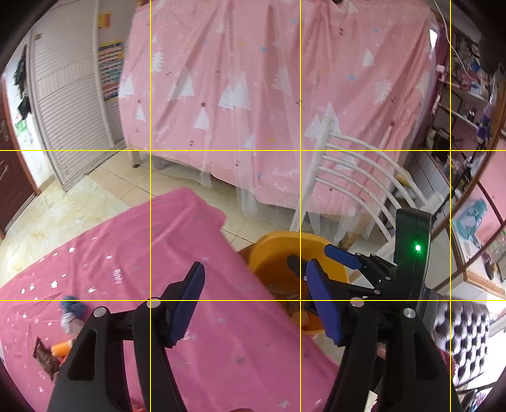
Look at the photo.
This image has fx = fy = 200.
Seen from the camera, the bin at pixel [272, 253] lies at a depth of 46.7 cm.
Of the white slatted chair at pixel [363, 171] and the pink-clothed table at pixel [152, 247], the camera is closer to the pink-clothed table.
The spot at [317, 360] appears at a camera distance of 17.0 cm.
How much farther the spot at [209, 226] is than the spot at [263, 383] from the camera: 13.6 cm.
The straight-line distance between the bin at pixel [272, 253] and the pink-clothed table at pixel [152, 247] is 29.2 cm.
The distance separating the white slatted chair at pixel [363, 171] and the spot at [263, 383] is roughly 49.8 cm.
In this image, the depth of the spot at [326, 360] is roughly 17.0 cm.
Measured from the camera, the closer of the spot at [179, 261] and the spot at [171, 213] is the spot at [179, 261].
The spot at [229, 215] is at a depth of 131.4 cm.
